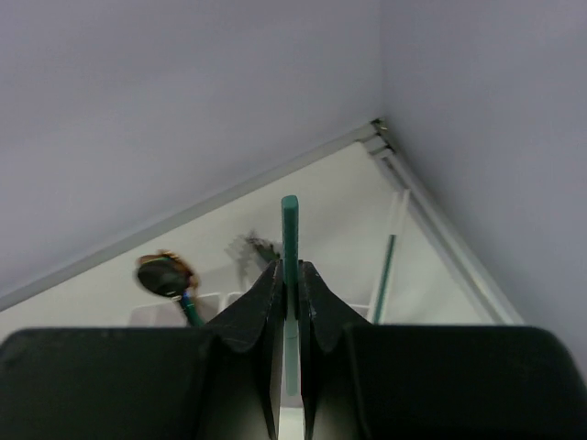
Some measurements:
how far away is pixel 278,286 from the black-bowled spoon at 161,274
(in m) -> 0.225
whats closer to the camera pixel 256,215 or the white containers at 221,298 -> white containers at 221,298
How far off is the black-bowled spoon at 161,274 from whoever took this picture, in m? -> 0.310
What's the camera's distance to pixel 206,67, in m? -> 0.401
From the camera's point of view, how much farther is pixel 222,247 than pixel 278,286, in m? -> 0.399
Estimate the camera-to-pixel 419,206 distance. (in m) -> 0.489
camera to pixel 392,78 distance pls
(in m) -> 0.477
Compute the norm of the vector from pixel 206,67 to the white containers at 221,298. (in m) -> 0.253
